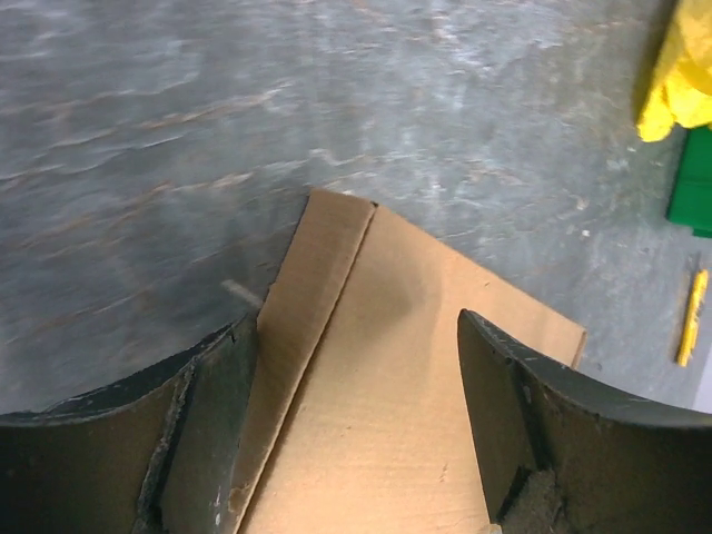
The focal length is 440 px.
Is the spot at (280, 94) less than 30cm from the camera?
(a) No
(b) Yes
(b)
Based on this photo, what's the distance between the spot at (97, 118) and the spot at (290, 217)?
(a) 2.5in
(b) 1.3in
(a)
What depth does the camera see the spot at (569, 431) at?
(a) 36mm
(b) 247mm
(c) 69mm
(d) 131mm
(c)
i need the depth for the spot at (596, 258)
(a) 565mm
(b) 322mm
(b)
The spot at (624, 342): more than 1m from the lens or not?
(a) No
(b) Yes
(a)
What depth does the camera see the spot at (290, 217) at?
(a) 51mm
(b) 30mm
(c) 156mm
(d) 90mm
(c)
